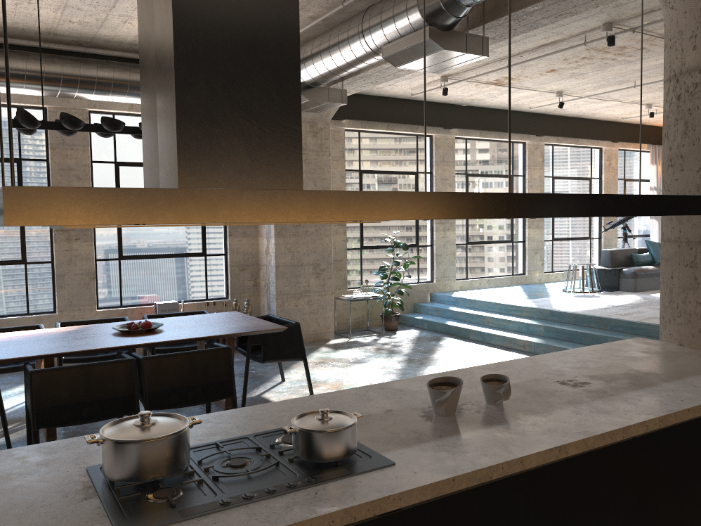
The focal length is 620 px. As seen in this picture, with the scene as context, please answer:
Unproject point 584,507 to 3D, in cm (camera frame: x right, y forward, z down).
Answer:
(80, 213, 84)

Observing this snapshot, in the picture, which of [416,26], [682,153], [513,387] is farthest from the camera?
[416,26]

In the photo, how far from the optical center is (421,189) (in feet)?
34.9

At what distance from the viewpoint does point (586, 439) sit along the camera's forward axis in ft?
6.97

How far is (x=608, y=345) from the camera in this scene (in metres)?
3.65

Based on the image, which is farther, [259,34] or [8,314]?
[8,314]

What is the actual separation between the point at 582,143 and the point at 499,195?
1131 cm

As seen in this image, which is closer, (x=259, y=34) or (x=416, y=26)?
(x=259, y=34)

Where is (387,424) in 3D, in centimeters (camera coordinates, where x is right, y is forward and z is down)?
(14, 230, 59)

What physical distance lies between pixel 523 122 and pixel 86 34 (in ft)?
24.9

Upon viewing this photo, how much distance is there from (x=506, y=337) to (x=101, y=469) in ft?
22.8

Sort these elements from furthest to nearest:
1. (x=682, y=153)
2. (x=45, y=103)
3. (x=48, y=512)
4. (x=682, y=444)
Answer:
1. (x=45, y=103)
2. (x=682, y=153)
3. (x=682, y=444)
4. (x=48, y=512)

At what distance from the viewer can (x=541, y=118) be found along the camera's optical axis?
1164cm

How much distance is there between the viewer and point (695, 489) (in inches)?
97.9

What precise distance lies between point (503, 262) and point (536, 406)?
947cm

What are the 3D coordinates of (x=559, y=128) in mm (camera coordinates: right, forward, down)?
(3995, 11907, -2571)

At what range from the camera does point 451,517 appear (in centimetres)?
183

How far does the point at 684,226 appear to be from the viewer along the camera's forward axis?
353 centimetres

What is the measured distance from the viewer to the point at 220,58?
1.73m

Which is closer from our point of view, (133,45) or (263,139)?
(263,139)

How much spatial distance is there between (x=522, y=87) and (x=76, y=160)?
6.32m

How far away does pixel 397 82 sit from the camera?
8.85 m

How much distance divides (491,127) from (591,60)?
325cm
